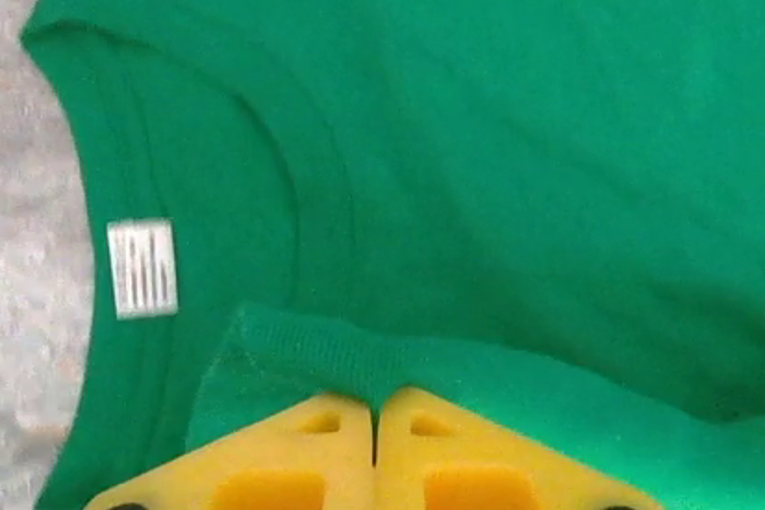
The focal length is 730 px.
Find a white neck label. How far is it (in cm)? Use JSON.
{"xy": [141, 267], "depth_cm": 25.5}
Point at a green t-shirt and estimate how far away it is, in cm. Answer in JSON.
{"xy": [539, 28], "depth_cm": 28.8}
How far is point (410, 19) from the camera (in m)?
0.283
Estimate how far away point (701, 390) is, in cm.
27.1
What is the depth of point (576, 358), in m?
0.266
